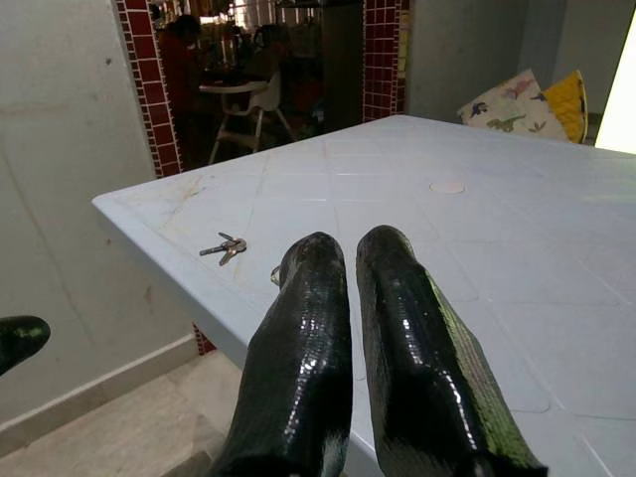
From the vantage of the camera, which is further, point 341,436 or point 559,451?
point 559,451

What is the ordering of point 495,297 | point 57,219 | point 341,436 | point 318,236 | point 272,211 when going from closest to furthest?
point 341,436 < point 318,236 < point 495,297 < point 272,211 < point 57,219

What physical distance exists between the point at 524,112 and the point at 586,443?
121.8 centimetres

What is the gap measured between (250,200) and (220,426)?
2.397 ft

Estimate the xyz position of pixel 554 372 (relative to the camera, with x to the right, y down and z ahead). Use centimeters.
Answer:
(15.6, 9.4, 26.4)

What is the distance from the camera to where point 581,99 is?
3.856 ft

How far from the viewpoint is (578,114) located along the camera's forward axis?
117.9 cm

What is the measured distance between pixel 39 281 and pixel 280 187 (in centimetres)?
71.7

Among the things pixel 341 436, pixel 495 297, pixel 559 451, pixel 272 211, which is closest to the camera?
pixel 341 436

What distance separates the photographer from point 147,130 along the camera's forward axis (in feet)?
3.189

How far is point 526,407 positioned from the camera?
0.789ft

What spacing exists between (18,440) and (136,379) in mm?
286

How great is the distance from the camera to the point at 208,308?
0.343 meters

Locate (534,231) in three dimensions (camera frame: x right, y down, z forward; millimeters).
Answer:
(239, 1, 444)

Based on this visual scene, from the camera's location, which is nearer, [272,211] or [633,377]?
[633,377]

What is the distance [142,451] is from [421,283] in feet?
3.747

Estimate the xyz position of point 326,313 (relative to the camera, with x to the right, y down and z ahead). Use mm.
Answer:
(1, 14, 66)

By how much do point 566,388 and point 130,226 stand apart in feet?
1.569

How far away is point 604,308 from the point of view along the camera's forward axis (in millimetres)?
321

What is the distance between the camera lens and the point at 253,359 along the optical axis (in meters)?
0.062

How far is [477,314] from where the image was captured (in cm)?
31.9

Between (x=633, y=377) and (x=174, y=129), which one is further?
(x=174, y=129)

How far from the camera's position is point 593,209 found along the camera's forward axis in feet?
1.606
